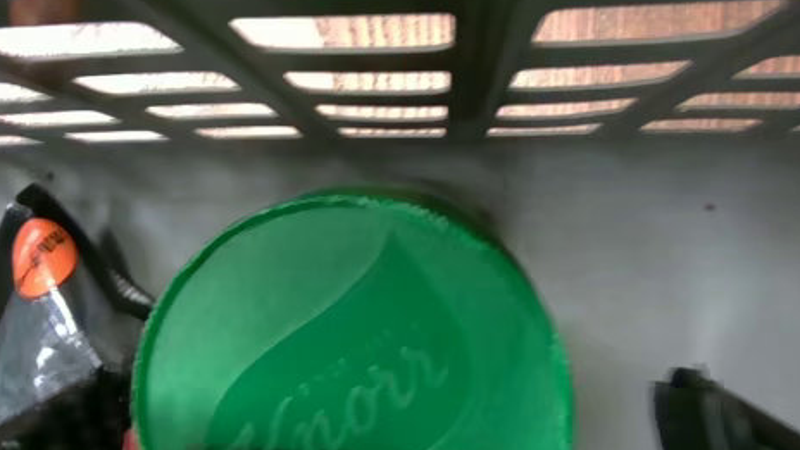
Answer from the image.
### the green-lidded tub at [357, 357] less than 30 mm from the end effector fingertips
yes

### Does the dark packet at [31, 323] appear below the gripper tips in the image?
No.

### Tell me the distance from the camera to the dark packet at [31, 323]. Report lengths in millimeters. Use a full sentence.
The dark packet at [31, 323] lies at roughly 152 mm from the camera.

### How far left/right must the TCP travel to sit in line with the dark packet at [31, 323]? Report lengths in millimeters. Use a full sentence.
Lining my fingers up with the dark packet at [31, 323] takes a sideways move of 99 mm left.

